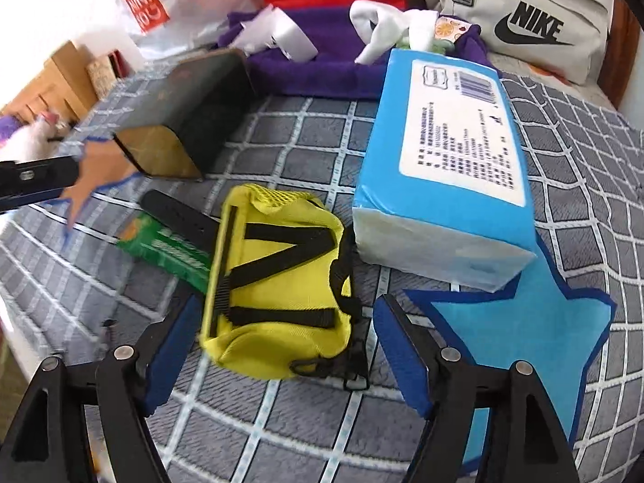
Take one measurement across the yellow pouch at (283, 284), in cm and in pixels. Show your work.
Real span ~ 7.6 cm
Endpoints: (209, 275), (355, 294)
Apparent span = sqrt((355 - 209)**2 + (294 - 275)**2) = 147 px
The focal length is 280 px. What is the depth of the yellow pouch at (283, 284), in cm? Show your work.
Depth = focal length * real span / apparent span = 280 * 7.6 / 147 = 14.5 cm
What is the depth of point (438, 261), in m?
0.119
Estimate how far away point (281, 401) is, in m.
0.123
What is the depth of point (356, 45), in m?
0.291
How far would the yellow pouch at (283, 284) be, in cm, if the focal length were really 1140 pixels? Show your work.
Depth = focal length * real span / apparent span = 1140 * 7.6 / 147 = 58.9 cm
